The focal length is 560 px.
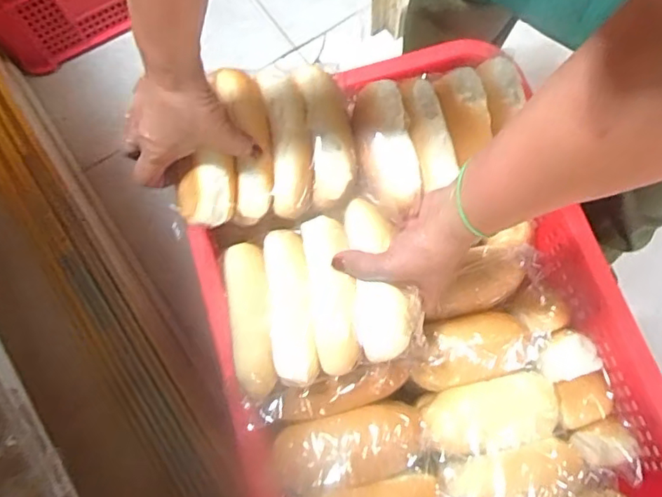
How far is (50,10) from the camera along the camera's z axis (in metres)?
0.918

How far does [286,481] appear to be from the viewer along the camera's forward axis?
0.479 metres

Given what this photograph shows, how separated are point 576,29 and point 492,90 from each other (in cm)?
9.1

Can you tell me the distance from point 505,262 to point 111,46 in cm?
82.5

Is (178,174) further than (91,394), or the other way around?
(91,394)

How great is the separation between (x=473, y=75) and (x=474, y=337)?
0.251m

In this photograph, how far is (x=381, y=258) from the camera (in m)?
0.438

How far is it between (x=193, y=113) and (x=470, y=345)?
0.311 metres

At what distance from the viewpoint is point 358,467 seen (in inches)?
18.88

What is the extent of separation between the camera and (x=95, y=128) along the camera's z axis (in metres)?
0.968

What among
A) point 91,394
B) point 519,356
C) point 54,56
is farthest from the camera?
point 54,56

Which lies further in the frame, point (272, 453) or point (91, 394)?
point (91, 394)

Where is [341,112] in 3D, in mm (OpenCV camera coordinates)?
(11, -129, 529)

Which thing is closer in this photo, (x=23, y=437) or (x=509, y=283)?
(x=23, y=437)

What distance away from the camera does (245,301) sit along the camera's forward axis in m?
0.482

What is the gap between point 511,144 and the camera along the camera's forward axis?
0.314 m

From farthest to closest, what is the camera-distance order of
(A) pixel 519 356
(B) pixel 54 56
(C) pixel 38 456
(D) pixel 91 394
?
(B) pixel 54 56 → (D) pixel 91 394 → (A) pixel 519 356 → (C) pixel 38 456

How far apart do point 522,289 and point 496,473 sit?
0.172 m

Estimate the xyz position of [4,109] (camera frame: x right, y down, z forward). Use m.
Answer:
(-0.455, -0.194, 0.797)

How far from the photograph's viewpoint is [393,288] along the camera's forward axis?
1.475ft

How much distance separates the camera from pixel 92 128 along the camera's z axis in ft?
3.170

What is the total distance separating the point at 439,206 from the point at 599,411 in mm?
255

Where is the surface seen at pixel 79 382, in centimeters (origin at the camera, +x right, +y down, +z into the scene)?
(-30.0, 16.0, 68.0)
